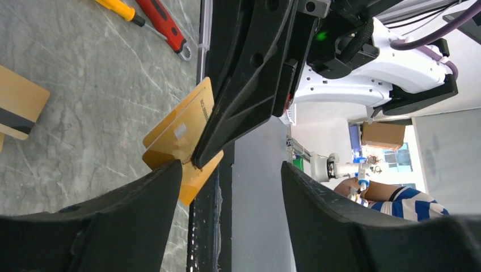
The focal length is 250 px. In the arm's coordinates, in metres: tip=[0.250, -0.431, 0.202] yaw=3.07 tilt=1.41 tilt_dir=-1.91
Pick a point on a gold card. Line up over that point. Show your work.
Gold card: pixel (24, 96)
Going straight down, the gripper lands at: (186, 172)
Gap right in the image ≈ -0.061 m
Gap up in the image ≈ 0.069 m
Image right, in the arm's axes = (cos(yaw), sin(yaw)) = (cos(3.07), sin(3.07)) = (-0.997, 0.072)
Image up, in the arm's axes = (-sin(yaw), cos(yaw)) = (-0.072, -0.997)
Move = gap right × image right + gap up × image up = -0.061 × (-0.997, 0.072) + 0.069 × (-0.072, -0.997) = (0.056, -0.073) m
New position = tip + move = (0.250, -0.431) + (0.056, -0.073) = (0.306, -0.504) m
Distance to move = √(0.056² + (-0.073)²) = 0.092 m
Lined up already (within 0.02 m)? 0.092 ≥ 0.02, so no
